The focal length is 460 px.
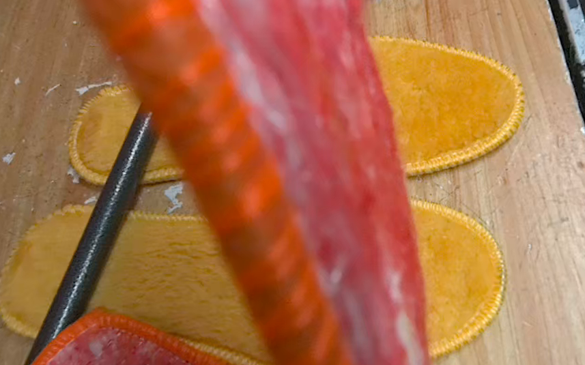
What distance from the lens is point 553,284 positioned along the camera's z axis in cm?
18.2

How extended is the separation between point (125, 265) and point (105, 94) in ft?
0.311

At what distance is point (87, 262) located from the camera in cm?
24.4

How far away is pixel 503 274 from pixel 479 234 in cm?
1.9

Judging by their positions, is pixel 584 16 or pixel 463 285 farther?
pixel 584 16

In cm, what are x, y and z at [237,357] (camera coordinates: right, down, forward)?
(-2.1, 6.9, 20.8)

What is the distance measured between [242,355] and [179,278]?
0.048m

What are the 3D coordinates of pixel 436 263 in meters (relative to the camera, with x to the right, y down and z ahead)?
(0.065, 0.034, 0.198)

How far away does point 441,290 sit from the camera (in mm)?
192

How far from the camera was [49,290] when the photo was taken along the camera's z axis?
251mm

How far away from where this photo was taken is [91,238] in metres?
0.248

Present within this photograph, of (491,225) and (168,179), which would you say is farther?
(168,179)

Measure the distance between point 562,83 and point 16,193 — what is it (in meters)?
0.297

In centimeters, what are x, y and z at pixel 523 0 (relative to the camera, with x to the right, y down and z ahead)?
(13.1, -9.8, 23.7)

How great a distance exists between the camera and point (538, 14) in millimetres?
231

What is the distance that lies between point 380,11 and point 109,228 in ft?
0.591

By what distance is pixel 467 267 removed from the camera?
0.629 feet

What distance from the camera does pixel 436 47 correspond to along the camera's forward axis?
237 millimetres

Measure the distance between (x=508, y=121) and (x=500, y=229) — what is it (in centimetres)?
5.1

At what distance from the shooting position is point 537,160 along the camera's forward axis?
203 millimetres
